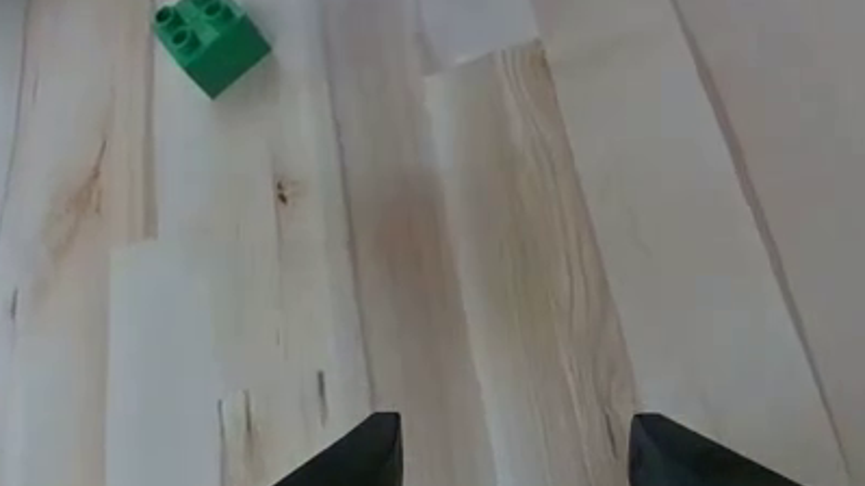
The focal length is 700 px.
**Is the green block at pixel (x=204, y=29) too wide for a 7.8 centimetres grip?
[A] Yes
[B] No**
B

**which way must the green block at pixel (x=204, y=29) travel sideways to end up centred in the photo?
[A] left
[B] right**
B

